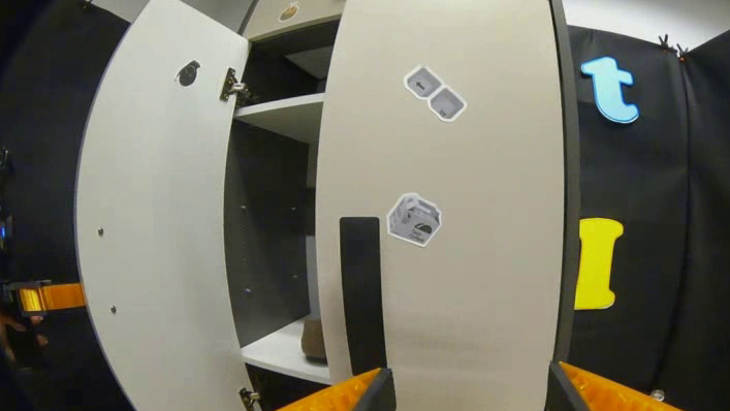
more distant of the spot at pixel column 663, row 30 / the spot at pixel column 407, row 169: spot at pixel column 663, row 30
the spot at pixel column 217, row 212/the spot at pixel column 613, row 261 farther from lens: spot at pixel column 613, row 261
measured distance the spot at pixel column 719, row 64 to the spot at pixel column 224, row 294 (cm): 152.4
